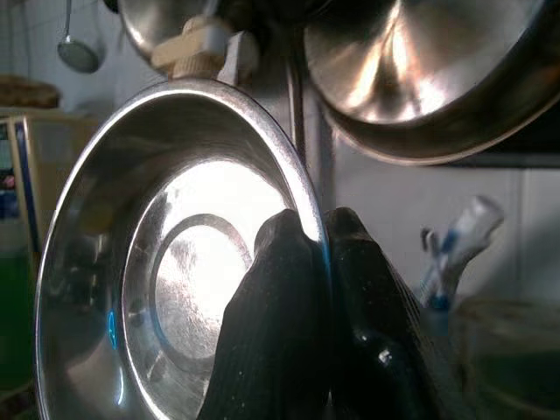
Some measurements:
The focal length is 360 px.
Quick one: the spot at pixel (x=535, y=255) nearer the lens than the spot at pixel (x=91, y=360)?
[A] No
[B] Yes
A

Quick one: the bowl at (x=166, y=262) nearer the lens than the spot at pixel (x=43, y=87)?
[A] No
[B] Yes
B

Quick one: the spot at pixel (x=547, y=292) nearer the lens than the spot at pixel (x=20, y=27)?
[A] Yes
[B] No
A

